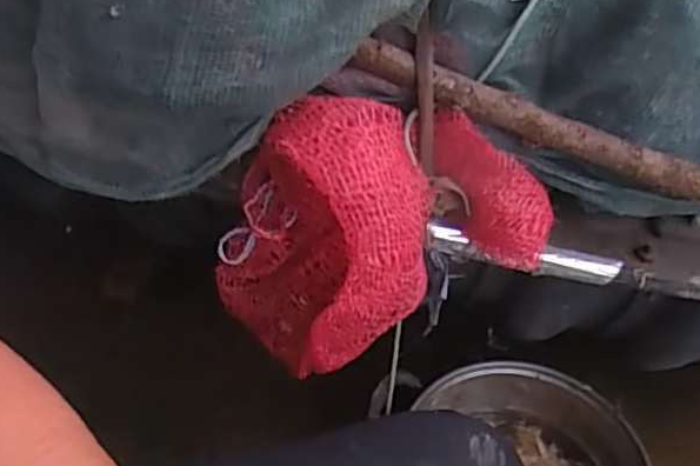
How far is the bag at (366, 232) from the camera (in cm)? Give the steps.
Edge pixels: (219, 241), (547, 239)
Physical size ≈ 24.1 cm
Size in pixels = √((547 − 219)² + (241 − 239)²) = 328 px
Focal length ≈ 700 px
Distance from the camera = focal length × physical size / size in pixels = 700 × 24.1 / 328 = 51.4 cm
